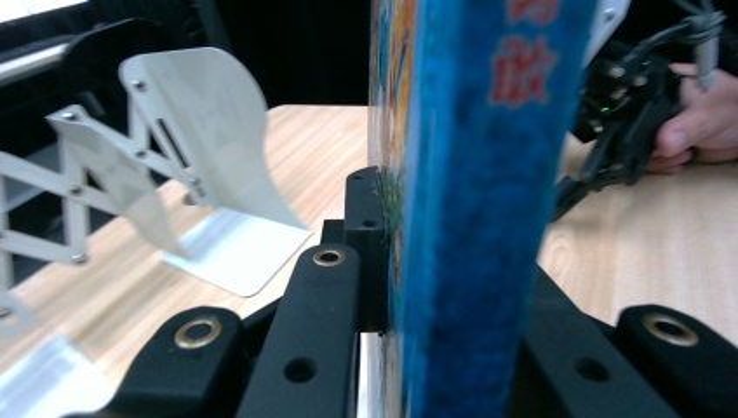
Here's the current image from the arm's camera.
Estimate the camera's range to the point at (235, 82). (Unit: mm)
I'd estimate 285 millimeters.

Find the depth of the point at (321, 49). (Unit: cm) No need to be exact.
112 centimeters, roughly.

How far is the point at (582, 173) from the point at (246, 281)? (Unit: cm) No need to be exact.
28 centimeters

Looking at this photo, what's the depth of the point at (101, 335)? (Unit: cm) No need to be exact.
That's 31 centimeters.

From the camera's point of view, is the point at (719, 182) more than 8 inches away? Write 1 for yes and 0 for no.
1

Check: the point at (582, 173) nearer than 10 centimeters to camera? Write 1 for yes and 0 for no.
0

